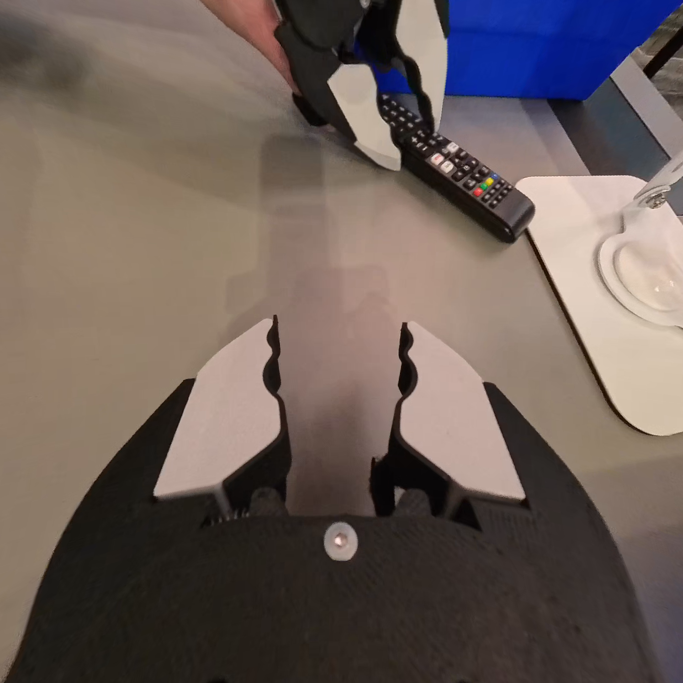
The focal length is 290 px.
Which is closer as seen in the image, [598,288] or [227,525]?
[227,525]

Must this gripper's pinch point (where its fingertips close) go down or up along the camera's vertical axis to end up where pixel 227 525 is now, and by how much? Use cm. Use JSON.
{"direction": "down", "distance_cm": 4.2}

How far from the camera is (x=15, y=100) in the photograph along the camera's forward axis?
0.698 ft

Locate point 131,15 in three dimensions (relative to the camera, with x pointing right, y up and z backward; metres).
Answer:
(-0.195, 0.302, -0.265)

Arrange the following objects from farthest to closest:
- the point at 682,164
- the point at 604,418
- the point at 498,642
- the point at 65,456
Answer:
1. the point at 682,164
2. the point at 604,418
3. the point at 65,456
4. the point at 498,642

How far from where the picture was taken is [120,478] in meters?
0.06

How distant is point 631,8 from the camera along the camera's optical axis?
0.24 meters

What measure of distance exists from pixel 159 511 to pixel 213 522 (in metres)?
0.01

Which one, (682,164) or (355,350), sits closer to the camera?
(355,350)

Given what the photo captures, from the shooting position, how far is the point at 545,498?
2.36 inches

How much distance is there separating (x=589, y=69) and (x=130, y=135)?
434 mm

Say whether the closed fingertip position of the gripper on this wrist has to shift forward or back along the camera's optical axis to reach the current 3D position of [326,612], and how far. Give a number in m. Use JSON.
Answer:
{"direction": "back", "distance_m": 0.102}

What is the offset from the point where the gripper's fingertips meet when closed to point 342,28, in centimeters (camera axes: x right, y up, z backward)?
(0.0, 15.8, -0.9)

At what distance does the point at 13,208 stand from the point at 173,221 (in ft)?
0.31

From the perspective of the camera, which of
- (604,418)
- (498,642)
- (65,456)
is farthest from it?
(604,418)

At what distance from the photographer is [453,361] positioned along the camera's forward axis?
0.328 feet

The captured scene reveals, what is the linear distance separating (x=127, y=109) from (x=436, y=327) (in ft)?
0.96

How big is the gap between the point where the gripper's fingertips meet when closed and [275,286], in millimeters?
70

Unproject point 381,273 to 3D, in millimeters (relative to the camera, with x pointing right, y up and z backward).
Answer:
(29, 49, -207)

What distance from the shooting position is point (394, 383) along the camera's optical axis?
180mm

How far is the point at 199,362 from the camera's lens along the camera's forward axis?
0.547 feet

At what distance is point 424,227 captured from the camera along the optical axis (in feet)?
0.75

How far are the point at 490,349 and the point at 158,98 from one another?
0.33 m

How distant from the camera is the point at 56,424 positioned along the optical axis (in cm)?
14.6

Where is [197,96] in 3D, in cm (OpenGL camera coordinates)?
(-12.2, 20.7, -24.2)

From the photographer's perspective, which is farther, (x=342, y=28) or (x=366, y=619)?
(x=342, y=28)
